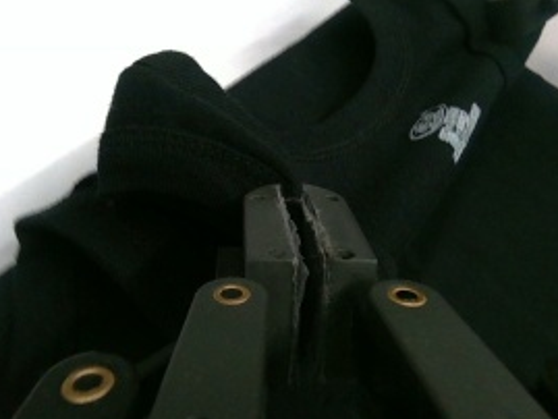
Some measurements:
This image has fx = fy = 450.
**Question:** What's the camera's distance to the black knitted sleeveless garment @ (478, 247)?
**Answer:** 8.3 inches.

**Question:** How far off is the spot at (351, 142) from whoever took this picture?
**Answer:** 6.7 inches.

**Question:** the spot at (57, 353) further than 10 inches from cam
Return a boolean.
**Answer:** False

**Question:** the spot at (511, 324) vs the spot at (229, 121), which is further away
**Answer:** The spot at (511, 324).

